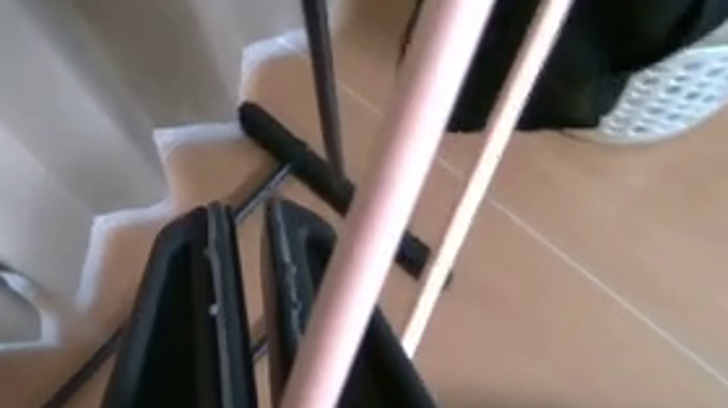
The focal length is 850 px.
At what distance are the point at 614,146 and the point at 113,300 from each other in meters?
0.76

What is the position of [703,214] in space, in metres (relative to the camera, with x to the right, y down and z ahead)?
(0.449, 0.018, 1.277)

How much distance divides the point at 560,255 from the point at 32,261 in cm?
72.4

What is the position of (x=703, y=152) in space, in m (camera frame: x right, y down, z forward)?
(0.457, -0.068, 1.310)

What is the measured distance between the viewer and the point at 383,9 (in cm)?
140.2

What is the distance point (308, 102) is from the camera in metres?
1.34

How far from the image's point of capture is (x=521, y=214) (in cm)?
127.9

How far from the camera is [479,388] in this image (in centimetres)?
119.3

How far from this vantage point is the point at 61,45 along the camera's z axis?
2.853 ft

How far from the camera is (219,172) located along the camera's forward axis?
1311 mm

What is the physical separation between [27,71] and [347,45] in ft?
2.07

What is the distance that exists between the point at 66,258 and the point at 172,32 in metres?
0.36

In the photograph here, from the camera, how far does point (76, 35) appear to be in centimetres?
93.5

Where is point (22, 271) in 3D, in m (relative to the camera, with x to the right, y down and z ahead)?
(-0.437, 0.084, 1.023)

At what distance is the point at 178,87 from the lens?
118.5 centimetres

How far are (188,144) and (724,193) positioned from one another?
30.04 inches

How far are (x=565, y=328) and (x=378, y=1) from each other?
582 mm

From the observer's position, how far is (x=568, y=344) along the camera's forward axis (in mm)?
1215

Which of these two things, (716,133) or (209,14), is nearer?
(209,14)
